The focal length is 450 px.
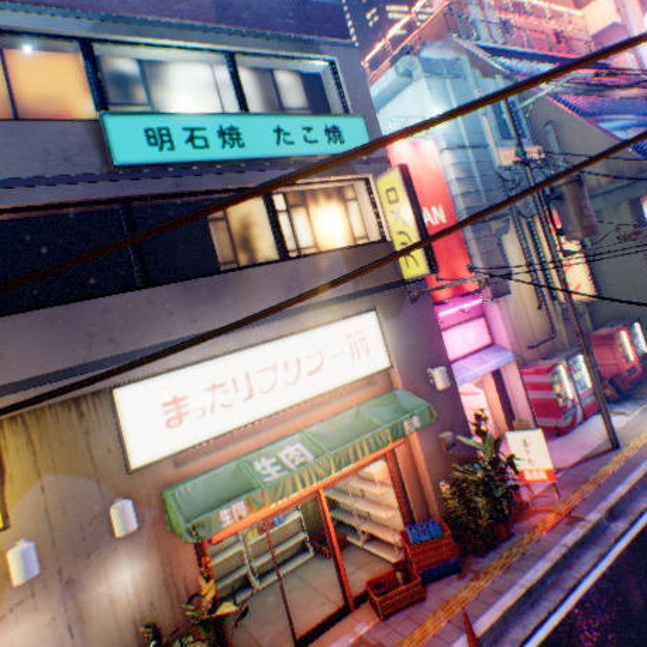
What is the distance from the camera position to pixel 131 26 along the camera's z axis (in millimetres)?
7784

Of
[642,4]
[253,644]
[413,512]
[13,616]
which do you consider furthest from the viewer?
[642,4]

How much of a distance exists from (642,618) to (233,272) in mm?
8529

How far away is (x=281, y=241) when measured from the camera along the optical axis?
9.02m

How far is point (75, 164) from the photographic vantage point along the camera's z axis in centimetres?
711

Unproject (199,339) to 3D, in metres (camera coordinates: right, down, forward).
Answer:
(-0.59, 0.06, 2.18)

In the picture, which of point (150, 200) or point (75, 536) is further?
point (150, 200)

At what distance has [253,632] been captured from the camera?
946 centimetres

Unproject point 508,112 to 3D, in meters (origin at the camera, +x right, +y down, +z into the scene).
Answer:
(5.19, -5.98, 12.10)

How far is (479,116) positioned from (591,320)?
1000 cm

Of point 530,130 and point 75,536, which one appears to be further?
point 530,130

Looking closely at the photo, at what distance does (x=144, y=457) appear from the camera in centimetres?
735

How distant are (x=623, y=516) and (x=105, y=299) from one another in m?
11.0

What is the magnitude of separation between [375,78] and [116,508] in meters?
29.5

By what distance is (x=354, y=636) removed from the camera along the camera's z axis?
854 cm

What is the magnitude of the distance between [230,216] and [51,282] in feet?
11.2

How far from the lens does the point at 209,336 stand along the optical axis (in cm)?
218

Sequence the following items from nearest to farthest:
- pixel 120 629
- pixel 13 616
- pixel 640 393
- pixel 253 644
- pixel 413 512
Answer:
pixel 13 616 < pixel 120 629 < pixel 253 644 < pixel 413 512 < pixel 640 393

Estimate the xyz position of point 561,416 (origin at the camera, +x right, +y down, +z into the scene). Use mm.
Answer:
(7271, 2751, 14173)

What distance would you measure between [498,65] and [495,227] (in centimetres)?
999

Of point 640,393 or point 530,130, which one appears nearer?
point 640,393

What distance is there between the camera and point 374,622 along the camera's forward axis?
8734mm

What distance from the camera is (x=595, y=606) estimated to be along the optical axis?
7.90 m
